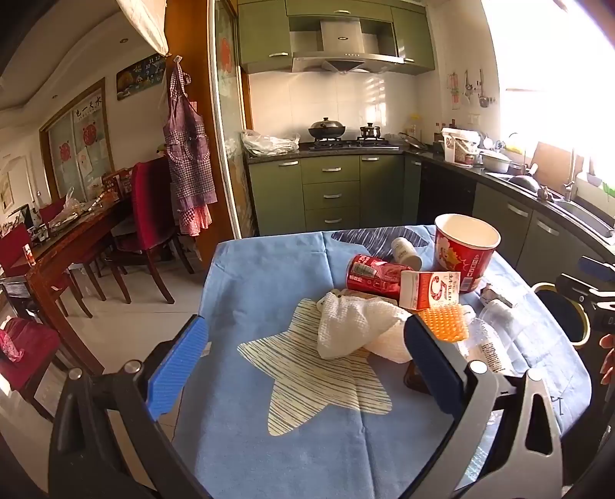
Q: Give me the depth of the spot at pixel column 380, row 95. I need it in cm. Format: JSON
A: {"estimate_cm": 191.8}
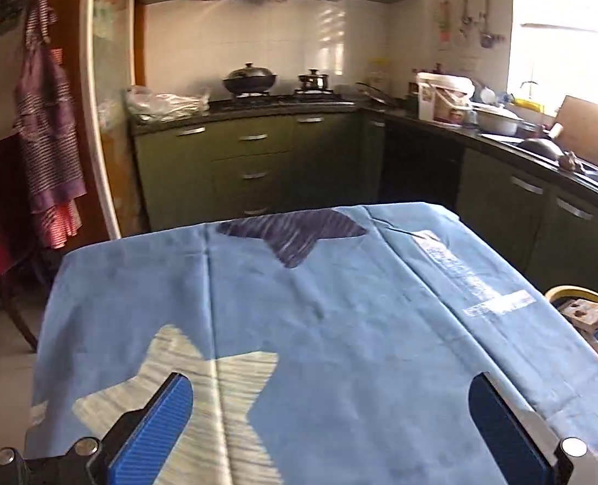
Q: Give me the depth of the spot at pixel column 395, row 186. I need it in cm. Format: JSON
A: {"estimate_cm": 161.4}
